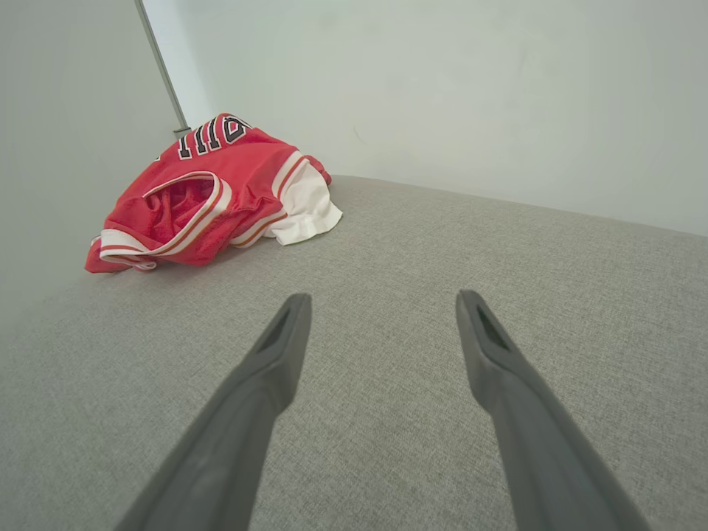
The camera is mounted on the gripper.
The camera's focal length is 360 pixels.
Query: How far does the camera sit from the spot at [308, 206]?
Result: approx. 15.6in
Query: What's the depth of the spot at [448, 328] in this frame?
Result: approx. 8.7in
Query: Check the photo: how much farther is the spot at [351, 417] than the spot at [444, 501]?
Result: approx. 1.8in
